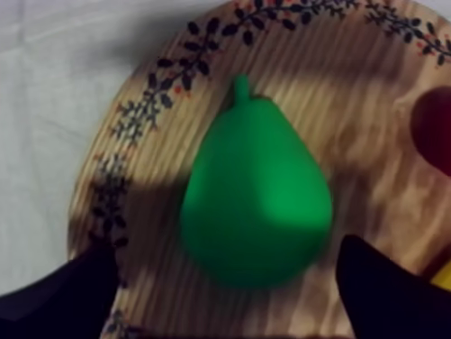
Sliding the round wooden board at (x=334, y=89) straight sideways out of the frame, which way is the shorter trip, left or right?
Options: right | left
right
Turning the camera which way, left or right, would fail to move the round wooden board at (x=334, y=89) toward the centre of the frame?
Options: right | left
left
